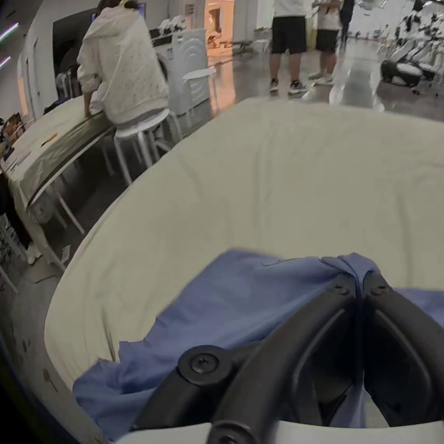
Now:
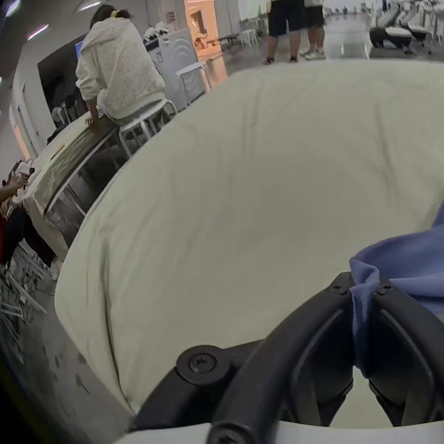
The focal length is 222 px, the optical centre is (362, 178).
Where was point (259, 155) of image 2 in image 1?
[277, 243]
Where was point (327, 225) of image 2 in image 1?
hidden
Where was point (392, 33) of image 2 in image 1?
[403, 70]
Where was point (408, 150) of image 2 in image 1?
[432, 259]
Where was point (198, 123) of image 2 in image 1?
[202, 166]
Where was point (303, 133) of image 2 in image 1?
[324, 221]
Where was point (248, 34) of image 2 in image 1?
[261, 44]
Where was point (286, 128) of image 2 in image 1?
[304, 207]
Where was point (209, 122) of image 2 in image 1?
[214, 170]
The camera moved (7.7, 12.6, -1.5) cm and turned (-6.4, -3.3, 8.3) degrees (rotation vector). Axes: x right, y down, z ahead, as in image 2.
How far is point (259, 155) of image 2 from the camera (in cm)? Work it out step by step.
Same point in image 1: (277, 243)
Lens distortion: too large to triangulate
Depth by eye ~ 36.5 cm
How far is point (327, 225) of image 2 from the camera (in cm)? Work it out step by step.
Same point in image 1: hidden, so can't triangulate
Depth by eye ~ 25.7 cm
